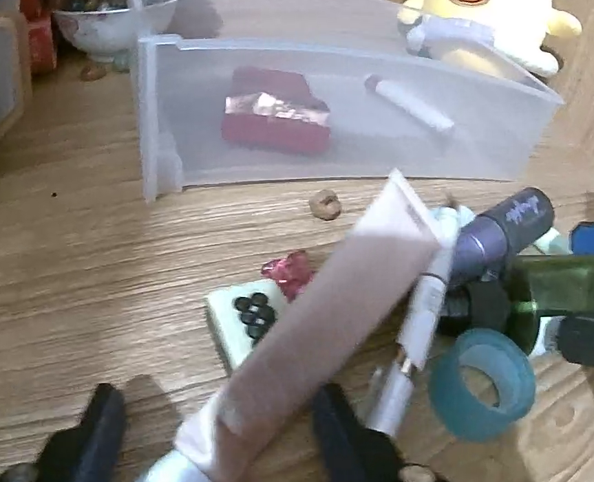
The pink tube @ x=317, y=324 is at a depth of 11.7 cm.
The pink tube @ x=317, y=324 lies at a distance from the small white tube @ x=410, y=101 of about 13.6 cm.
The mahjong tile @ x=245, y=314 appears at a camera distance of 13.3 cm.
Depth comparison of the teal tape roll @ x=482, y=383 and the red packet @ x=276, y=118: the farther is the red packet.
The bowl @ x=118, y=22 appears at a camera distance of 25.9 cm.
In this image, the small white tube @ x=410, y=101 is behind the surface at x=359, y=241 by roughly 7.0 cm.
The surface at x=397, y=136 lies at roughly 21.8 cm from the camera.
